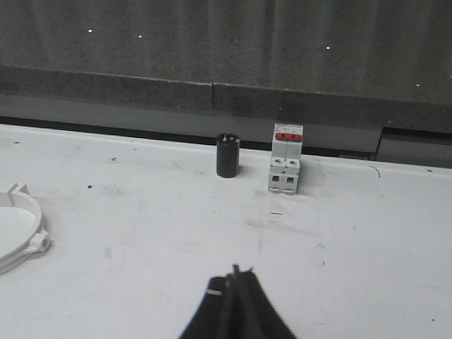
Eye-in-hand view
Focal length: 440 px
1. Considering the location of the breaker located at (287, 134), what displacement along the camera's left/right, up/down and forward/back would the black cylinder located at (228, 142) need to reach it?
6.9 cm right, 0.6 cm up and 2.4 cm back.
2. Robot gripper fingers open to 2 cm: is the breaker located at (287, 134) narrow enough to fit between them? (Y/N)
N.
